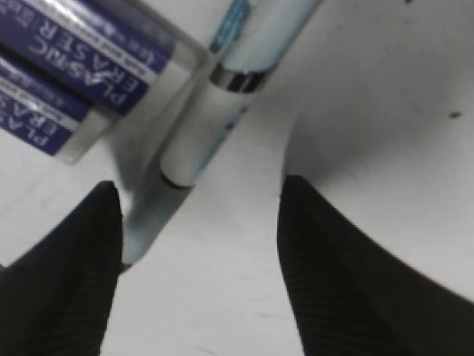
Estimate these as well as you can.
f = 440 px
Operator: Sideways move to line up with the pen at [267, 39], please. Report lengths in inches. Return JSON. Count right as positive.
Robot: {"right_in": 0.6}
